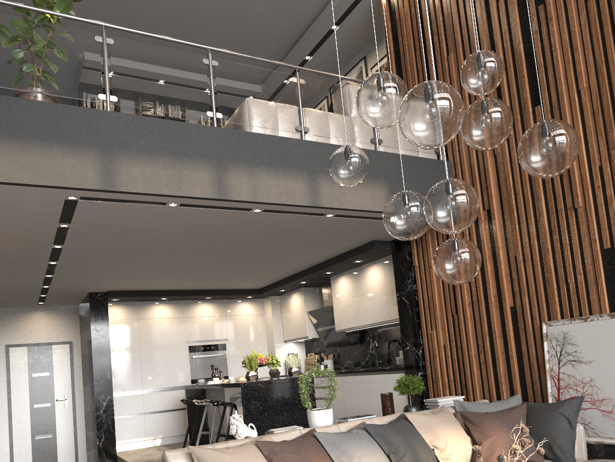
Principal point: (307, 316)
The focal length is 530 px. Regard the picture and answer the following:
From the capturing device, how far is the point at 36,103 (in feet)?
11.8

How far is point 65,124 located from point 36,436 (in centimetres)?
632

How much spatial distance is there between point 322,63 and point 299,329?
410 cm

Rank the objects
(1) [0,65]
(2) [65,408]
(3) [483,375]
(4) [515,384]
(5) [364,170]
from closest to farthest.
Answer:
1. (5) [364,170]
2. (1) [0,65]
3. (4) [515,384]
4. (3) [483,375]
5. (2) [65,408]

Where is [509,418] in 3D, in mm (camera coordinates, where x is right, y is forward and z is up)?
(1586, 4126, -801)

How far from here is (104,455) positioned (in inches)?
299

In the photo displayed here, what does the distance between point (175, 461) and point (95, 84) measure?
279cm

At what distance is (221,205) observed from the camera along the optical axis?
14.2 feet

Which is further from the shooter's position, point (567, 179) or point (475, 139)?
point (567, 179)

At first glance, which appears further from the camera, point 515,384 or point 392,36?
point 392,36

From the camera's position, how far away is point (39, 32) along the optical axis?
12.3 feet

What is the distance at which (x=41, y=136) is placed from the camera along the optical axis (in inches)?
141

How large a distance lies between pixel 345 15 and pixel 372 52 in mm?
730

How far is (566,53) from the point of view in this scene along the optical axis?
4.34m

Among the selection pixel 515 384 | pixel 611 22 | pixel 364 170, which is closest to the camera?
pixel 364 170

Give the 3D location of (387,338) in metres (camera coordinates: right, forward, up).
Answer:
(1.12, 7.36, -0.31)

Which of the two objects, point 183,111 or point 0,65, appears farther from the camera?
point 183,111

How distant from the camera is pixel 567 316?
443 cm

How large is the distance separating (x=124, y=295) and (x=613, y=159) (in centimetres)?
645

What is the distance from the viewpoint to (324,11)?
6876mm

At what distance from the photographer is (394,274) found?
20.4 ft

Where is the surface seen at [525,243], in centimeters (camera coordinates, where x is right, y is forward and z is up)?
(197, 476, 66)

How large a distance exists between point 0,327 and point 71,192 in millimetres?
5734
